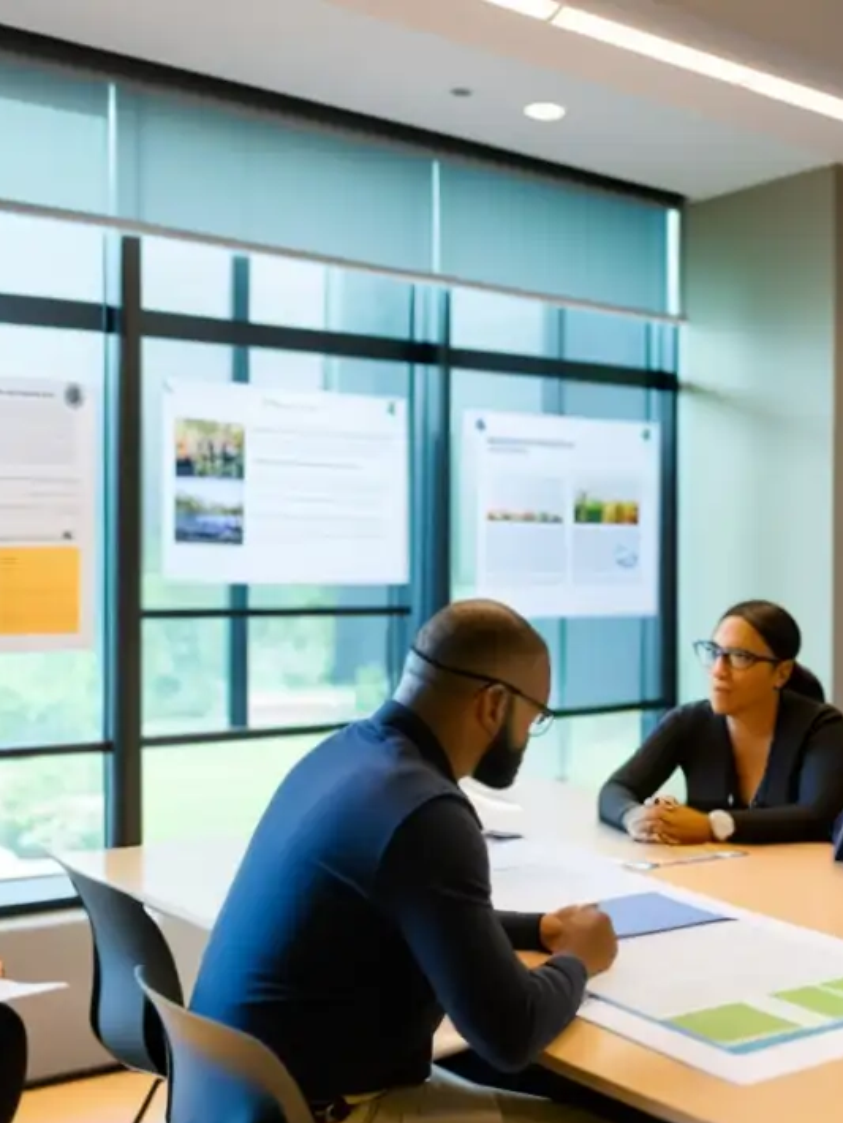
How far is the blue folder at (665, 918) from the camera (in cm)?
239.8
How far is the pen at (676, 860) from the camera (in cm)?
292.4
